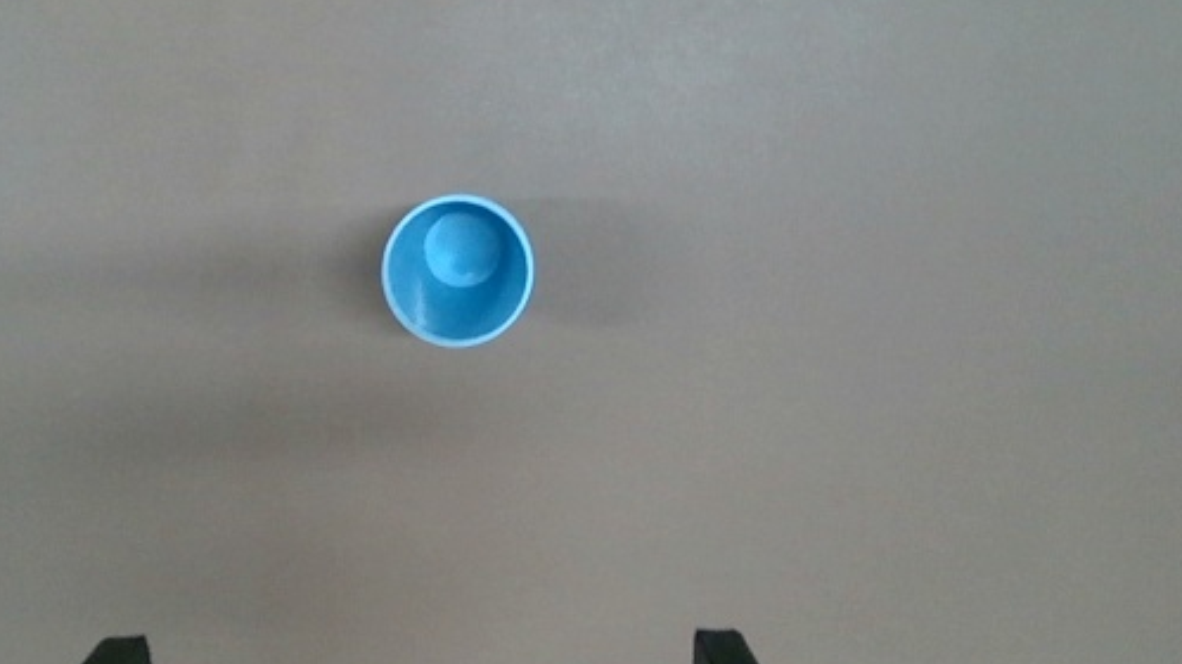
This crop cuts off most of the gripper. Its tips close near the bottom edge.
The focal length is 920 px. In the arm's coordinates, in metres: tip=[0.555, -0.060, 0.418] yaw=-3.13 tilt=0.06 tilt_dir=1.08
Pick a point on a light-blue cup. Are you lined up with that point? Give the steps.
Light-blue cup: pixel (460, 269)
Spot straight below the gripper: (479, 301)
Error right in the picture ≈ -0.012 m
Error up in the picture ≈ 0.016 m
Picture right, in the arm's axes = (cos(yaw), sin(yaw)) = (cos(-3.13), sin(-3.13)) = (-1.000, -0.012)
Picture up, in the arm's axes = (-sin(yaw), cos(yaw)) = (0.012, -1.000)
Move = error right × picture right + error up × picture up = -0.012 × (-1.000, -0.012) + 0.016 × (0.012, -1.000) = (0.012, -0.016) m
Goal = tip + move = (0.555, -0.060) + (0.012, -0.016) = (0.567, -0.076) m
Distance to move = √(0.012² + (-0.016)²) = 0.02000 m
Lined up (within 0.02 m)? 0.02000 ≥ 0.02, so no
